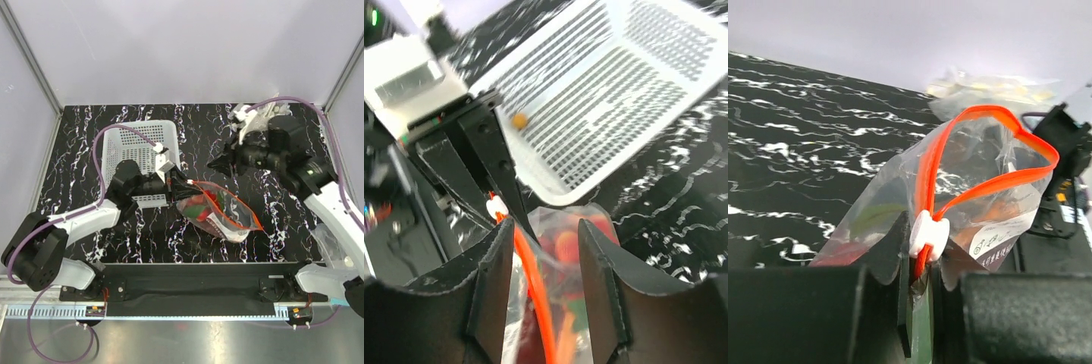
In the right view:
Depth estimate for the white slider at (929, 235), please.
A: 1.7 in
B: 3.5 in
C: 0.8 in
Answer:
B
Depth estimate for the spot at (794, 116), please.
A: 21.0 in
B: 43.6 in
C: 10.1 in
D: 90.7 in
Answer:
A
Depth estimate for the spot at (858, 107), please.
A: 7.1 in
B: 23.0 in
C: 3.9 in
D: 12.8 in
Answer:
B
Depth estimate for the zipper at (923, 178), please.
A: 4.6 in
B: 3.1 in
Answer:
A
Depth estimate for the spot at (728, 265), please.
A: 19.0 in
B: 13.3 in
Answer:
B
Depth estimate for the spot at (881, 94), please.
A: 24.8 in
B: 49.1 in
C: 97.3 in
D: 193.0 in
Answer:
A
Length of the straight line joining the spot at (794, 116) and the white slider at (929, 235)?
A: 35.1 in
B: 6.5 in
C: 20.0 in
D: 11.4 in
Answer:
C
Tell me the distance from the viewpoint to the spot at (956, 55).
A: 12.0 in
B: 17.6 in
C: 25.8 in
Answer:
C
